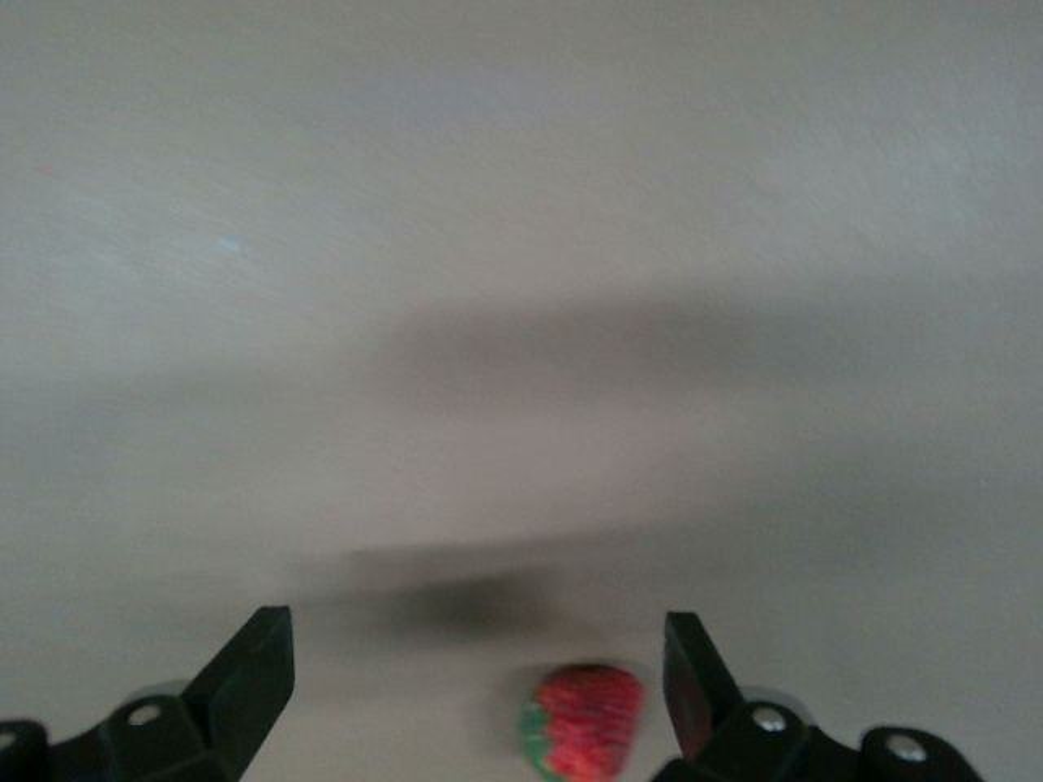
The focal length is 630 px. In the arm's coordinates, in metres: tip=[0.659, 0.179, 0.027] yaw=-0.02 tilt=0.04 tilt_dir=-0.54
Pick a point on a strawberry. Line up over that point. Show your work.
Strawberry: at (580, 712)
Spot straight below the gripper: (485, 576)
Gap right in the image ~ 0.027 m
Gap up in the image ~ -0.037 m
Image right, in the arm's axes = (cos(yaw), sin(yaw)) = (cos(-0.02), sin(-0.02)) = (1.000, -0.020)
Image up, in the arm's axes = (-sin(yaw), cos(yaw)) = (0.020, 1.000)
Move = gap right * image right + gap up * image up = 0.027 * (1.000, -0.020) + (-0.037) * (0.020, 1.000) = (0.026, -0.038) m
Target = tip + move = (0.659, 0.179) + (0.026, -0.038) = (0.685, 0.141) m
Length of the move = sqrt(0.026**2 + (-0.038)**2) = 0.046 m
Lined up to begin with (within 0.02 m)? 0.046 >= 0.02, so no
